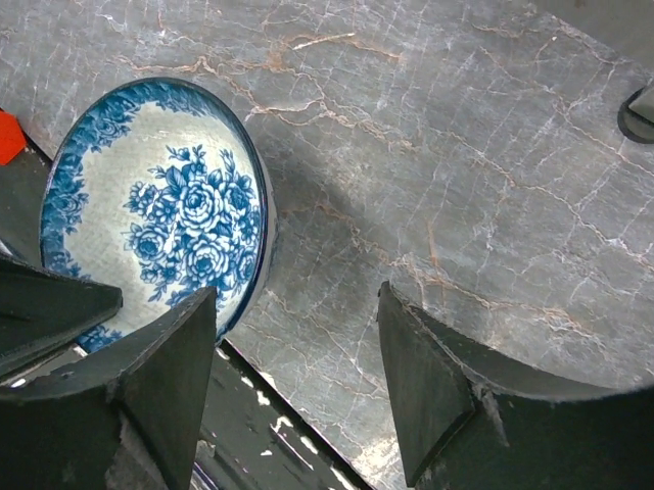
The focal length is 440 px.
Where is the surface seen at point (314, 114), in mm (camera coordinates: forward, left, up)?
(233, 7, 69)

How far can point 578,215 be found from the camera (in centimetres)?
20.1

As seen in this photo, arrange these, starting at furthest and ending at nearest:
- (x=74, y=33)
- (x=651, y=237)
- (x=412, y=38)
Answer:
(x=74, y=33)
(x=412, y=38)
(x=651, y=237)

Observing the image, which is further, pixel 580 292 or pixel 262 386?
pixel 262 386

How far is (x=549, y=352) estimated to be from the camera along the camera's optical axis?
0.202m

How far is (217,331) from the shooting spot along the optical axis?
0.176m

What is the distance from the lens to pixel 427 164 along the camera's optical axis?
218 millimetres

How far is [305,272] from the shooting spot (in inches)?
9.12

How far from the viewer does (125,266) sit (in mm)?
213

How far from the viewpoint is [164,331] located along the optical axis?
0.100m

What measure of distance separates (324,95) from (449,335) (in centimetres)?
16.7

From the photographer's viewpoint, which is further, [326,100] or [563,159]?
[326,100]

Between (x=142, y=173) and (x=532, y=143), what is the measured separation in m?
0.185

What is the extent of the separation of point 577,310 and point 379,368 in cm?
9.2

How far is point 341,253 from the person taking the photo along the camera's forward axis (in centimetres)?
22.7

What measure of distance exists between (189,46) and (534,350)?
24.5cm

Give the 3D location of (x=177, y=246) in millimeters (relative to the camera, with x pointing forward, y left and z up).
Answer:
(218, 75, -1)
